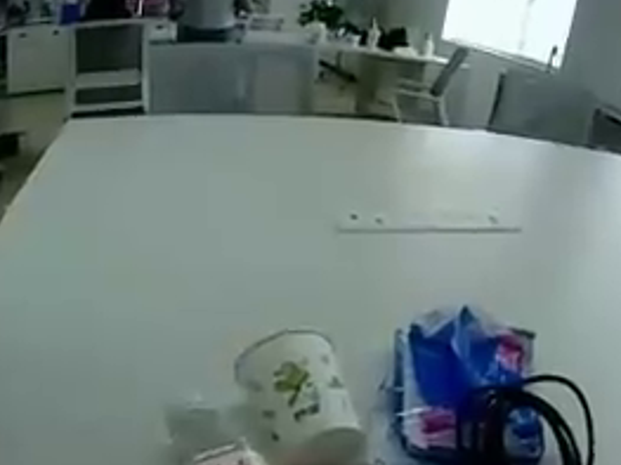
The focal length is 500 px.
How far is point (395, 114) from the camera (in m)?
3.05
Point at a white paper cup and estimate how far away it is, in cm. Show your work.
Pixel: (286, 374)
Endpoints: (259, 424), (343, 385)
Apparent size = √((343 - 259)² + (424 - 385)²) = 93 px
Physical size ≈ 5.8 cm
Distance = focal length · physical size / apparent size = 500 · 5.8 / 93 = 31.2 cm
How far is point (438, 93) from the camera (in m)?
3.03
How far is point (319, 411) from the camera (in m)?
0.29
